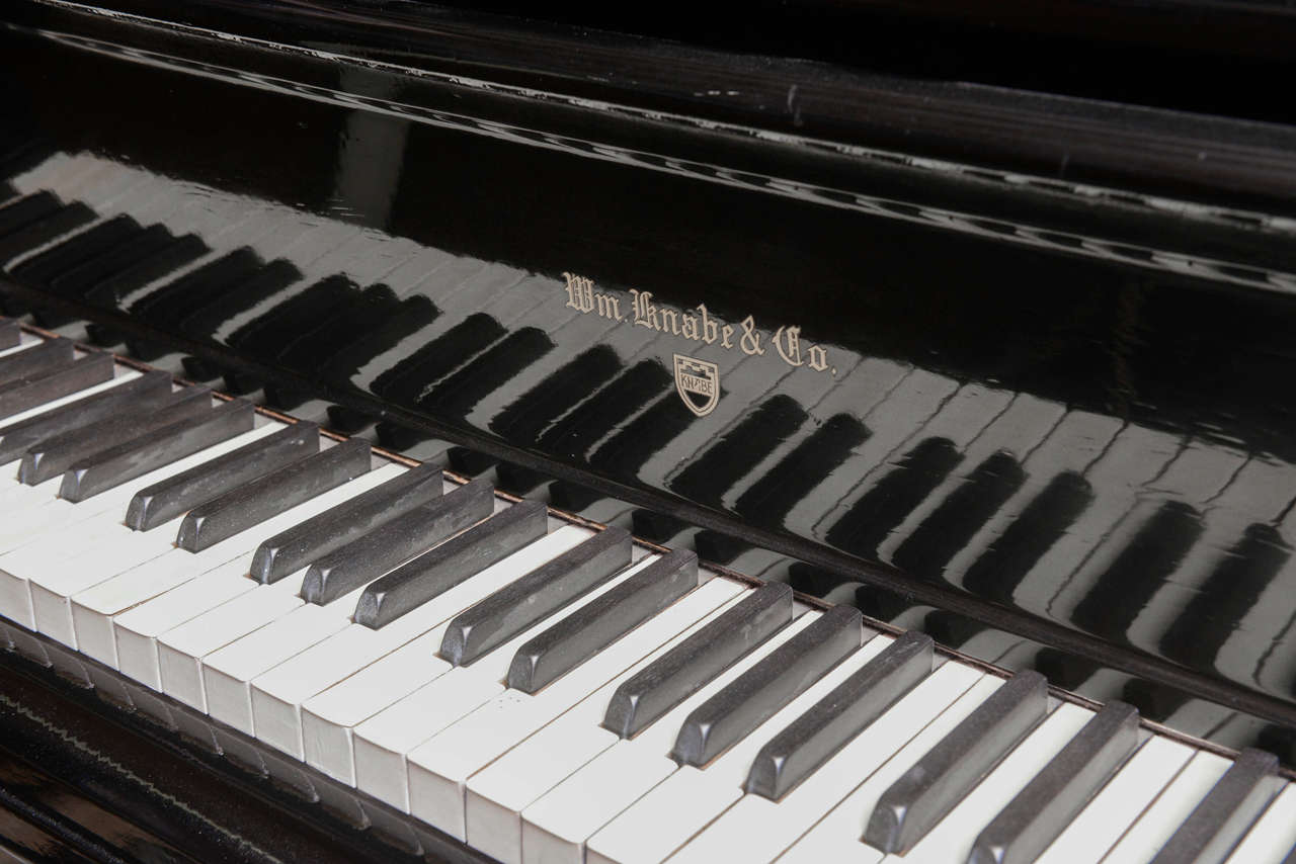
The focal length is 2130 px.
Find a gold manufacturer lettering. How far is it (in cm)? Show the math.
Location: (698, 334)
Opposite edges: (568, 298), (834, 373)
Apparent size = √((834 - 568)² + (373 - 298)²) = 276 px
Physical size ≈ 9.3 cm
Distance from the camera = focal length · physical size / apparent size = 2130 · 9.3 / 276 = 71.8 cm
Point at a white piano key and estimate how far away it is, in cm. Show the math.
Location: (533, 714)
Opposite edges: (411, 797), (722, 585)
Apparent size = √((722 - 411)² + (797 - 585)²) = 376 px
Physical size ≈ 11.6 cm
Distance from the camera = focal length · physical size / apparent size = 2130 · 11.6 / 376 = 65.7 cm
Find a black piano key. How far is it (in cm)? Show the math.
Location: (154, 451)
Opposite edges: (59, 490), (250, 410)
Apparent size = √((250 - 59)² + (490 - 410)²) = 207 px
Physical size ≈ 8.0 cm
Distance from the camera = focal length · physical size / apparent size = 2130 · 8.0 / 207 = 82.3 cm
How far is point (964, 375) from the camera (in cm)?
65.7
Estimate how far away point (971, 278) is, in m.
0.64
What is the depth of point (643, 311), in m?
0.72
